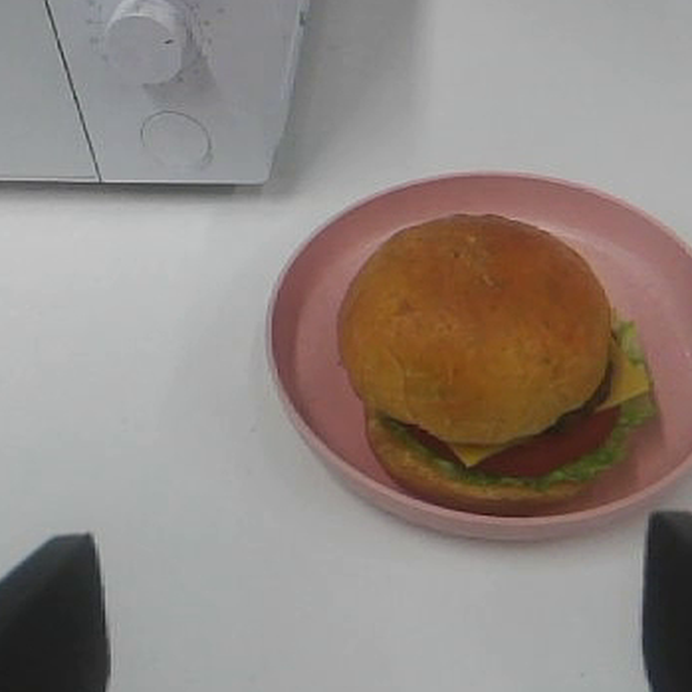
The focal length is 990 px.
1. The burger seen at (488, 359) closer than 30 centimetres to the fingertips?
Yes
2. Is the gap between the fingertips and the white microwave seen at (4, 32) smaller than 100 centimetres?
Yes
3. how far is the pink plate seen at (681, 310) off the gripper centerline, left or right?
15.7 centimetres to the right
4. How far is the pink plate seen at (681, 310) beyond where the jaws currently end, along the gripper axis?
33.1 centimetres
